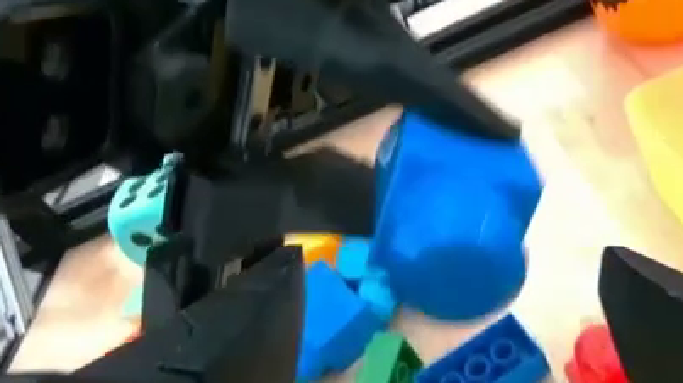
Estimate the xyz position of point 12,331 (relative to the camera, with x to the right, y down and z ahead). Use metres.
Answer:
(-0.301, 0.129, 0.546)

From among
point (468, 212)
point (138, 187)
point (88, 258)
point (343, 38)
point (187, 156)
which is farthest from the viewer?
point (88, 258)

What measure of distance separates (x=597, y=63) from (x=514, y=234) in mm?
382

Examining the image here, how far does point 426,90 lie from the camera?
14.6 cm

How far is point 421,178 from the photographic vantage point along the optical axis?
0.127 meters

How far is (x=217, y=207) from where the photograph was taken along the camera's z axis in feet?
0.560

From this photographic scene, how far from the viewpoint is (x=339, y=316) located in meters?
0.328

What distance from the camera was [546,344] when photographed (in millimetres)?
286

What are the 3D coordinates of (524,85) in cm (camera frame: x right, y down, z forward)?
(16.0, -9.2, 46.0)

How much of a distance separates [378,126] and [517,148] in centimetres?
38.4

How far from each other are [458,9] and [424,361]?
0.425 meters

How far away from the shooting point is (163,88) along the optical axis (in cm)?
15.1

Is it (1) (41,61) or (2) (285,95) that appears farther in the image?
(2) (285,95)

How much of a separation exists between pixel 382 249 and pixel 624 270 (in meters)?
0.050

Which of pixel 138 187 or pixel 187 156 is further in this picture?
pixel 138 187

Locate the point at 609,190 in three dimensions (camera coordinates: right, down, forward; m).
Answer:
(0.174, 0.000, 0.337)

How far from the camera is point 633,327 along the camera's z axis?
0.290 ft

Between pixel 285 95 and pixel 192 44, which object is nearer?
pixel 192 44

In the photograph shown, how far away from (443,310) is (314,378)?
0.774 feet

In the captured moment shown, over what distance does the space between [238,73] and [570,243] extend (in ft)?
0.790

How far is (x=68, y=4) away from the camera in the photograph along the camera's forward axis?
0.429 feet

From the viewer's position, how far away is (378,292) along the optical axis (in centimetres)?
33.6

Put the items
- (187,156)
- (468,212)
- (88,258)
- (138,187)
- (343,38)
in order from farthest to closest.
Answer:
(88,258) > (138,187) > (187,156) > (343,38) > (468,212)
